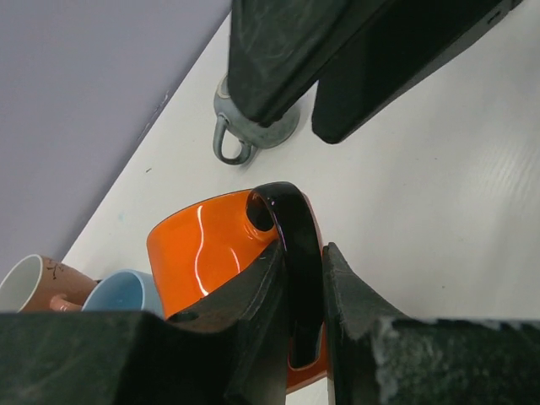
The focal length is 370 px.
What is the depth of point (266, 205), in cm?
13.9
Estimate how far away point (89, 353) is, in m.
0.032
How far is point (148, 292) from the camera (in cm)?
33.7
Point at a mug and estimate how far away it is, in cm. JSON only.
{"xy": [41, 282], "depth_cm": 39.1}
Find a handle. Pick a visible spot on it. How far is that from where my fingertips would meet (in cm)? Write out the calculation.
Where the fingertips would meet: at (307, 247), depth ≈ 14.9 cm
Handle: at (278, 204), depth ≈ 12.6 cm
Forward = object depth − fingertip depth = 12.6 − 14.9 = -2.3 cm
Right of the fingertips ≈ -0.9 cm
Down from the fingertips ≈ -1.7 cm
Total distance = √(forward² + right² + down²) = √((-2.3)² + (-0.9)² + (-1.7)²) = 3.0 cm
